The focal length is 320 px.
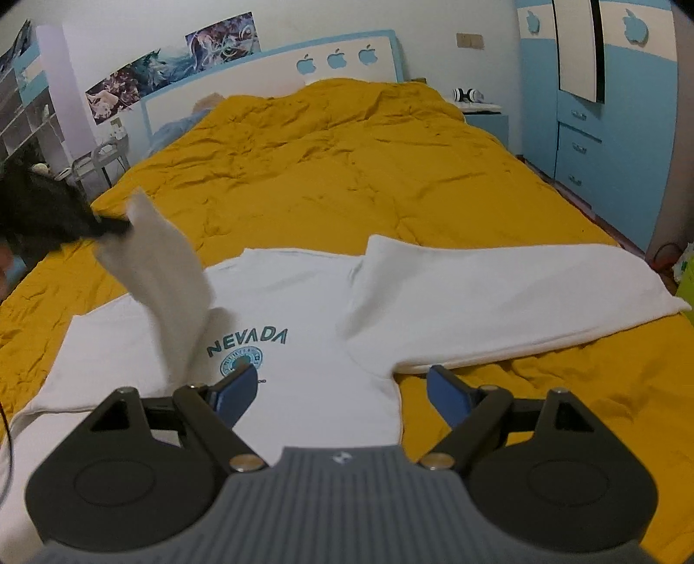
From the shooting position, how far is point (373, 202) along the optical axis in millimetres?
536

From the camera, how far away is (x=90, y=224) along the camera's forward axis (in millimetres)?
164

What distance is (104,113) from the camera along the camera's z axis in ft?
4.85

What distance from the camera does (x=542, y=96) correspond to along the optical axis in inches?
53.16

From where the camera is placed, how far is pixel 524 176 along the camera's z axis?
567mm

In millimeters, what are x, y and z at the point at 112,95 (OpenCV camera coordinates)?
(-1507, -1299, 1418)

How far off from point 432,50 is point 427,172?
1.46m

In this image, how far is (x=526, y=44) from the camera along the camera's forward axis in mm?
1258

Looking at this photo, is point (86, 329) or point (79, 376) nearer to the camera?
point (79, 376)

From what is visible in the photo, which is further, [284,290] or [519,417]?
[284,290]

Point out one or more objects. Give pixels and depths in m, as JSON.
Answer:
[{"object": "nightstand", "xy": [482, 112], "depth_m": 1.330}, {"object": "white sweatshirt", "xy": [312, 313], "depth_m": 0.352}, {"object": "blue wardrobe", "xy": [576, 130], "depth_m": 1.180}, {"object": "yellow bed cover", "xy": [347, 173], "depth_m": 0.675}]

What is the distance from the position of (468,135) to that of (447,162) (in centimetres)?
28.1

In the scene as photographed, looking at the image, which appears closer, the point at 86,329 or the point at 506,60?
the point at 86,329

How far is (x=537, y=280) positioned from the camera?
12.04 inches

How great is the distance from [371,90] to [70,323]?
1323 millimetres

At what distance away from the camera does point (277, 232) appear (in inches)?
20.25

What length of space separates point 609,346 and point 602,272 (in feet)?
0.39

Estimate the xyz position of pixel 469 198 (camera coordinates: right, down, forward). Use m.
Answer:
(0.211, -0.159, 0.494)
